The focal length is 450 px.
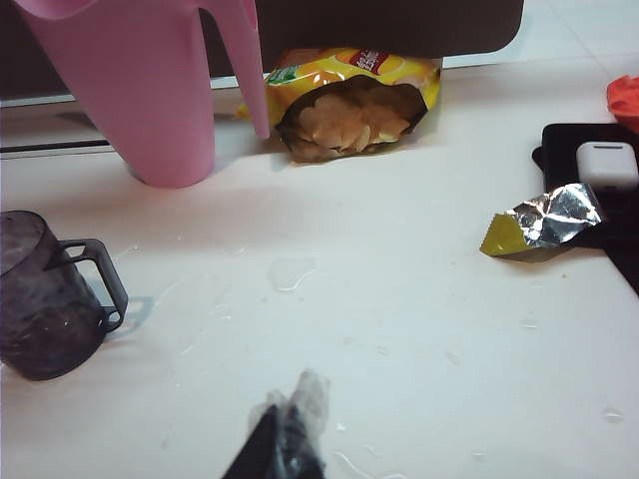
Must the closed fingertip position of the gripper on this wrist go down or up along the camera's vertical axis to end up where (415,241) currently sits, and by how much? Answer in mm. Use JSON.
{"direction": "up", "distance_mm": 34}

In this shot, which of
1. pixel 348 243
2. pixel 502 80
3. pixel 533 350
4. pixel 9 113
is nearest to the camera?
pixel 533 350

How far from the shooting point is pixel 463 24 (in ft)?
1.804

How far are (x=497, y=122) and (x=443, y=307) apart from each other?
26.8 cm

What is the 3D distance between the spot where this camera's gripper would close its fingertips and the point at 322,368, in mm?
212

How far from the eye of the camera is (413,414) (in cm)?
27.2

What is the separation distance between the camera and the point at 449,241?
14.73 inches

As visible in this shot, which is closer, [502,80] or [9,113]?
[502,80]

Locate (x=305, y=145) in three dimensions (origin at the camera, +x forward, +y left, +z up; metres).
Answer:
(0.509, 0.023, 0.104)

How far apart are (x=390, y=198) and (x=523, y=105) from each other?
22.0 centimetres

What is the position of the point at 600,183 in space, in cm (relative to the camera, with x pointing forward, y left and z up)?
(36.3, -21.9, 4.4)

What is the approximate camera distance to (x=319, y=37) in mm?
565

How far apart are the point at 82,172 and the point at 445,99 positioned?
1.442 feet

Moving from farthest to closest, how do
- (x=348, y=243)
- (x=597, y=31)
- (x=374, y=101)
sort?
(x=597, y=31)
(x=374, y=101)
(x=348, y=243)

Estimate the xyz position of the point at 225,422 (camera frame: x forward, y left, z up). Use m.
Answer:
(0.283, 0.062, -0.115)

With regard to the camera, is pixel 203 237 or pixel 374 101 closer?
pixel 203 237

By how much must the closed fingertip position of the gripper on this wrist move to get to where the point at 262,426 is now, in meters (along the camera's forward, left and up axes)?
(0.175, 0.029, -0.075)

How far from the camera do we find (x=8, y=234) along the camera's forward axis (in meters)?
0.313

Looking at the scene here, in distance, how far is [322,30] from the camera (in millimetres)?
559

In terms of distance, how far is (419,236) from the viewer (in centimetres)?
38.4

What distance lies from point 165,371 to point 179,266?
0.342ft

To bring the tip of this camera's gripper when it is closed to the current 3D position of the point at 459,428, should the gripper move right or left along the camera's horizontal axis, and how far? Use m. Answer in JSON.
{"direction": "right", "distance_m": 0.086}

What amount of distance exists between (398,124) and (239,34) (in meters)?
0.194

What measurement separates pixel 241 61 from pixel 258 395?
26.8 centimetres

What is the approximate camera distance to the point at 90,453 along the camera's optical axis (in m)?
0.280

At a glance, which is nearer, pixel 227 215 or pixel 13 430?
pixel 13 430

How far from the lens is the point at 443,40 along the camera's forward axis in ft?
1.846
